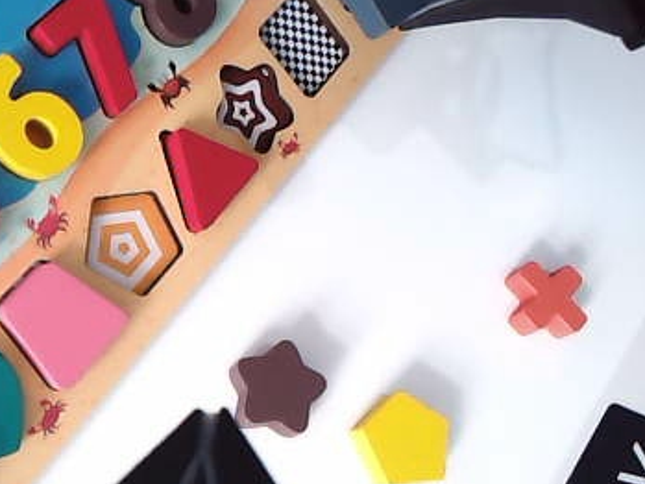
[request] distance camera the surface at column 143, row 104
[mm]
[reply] Estimated at 295mm.
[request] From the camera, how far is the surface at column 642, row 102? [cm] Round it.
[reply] Approximately 42cm.
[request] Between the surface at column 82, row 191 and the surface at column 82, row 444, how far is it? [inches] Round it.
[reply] ~3in
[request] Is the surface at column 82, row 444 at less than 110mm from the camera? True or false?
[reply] False.
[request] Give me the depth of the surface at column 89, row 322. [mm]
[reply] It's about 264mm away.
